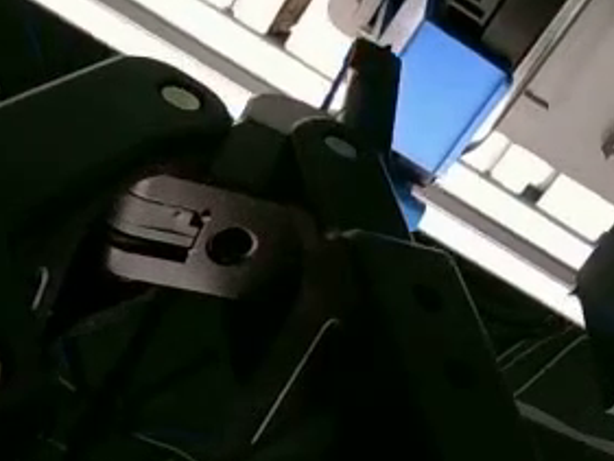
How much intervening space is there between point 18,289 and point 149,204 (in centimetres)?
2.7

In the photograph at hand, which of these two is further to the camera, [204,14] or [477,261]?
[477,261]

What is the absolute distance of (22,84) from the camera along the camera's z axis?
126.2cm

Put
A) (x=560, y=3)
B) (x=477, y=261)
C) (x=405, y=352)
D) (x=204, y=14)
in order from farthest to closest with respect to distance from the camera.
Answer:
(x=477, y=261)
(x=204, y=14)
(x=560, y=3)
(x=405, y=352)

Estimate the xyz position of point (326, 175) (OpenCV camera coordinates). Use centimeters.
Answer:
(0.3, -0.7, 10.7)

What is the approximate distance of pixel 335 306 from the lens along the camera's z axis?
0.090m

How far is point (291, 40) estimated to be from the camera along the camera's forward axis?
1.089 ft

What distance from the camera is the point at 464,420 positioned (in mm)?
74

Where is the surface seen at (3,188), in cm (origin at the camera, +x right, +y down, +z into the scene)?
(-2.7, -0.4, 8.4)

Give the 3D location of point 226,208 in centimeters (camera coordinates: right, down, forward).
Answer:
(-0.9, -0.3, 10.2)

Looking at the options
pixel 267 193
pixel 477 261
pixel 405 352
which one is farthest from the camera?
pixel 477 261

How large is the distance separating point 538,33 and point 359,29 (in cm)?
16.3

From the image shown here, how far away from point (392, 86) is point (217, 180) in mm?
44

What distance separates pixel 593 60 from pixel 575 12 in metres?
0.150

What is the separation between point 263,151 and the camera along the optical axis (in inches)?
4.35

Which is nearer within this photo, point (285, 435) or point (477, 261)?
point (285, 435)

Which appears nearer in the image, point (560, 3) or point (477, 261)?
point (560, 3)

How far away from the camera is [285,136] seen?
113 millimetres

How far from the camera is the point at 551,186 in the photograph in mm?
343

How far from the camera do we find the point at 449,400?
0.075 metres

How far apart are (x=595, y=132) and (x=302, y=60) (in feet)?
0.379

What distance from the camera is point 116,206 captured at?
100mm
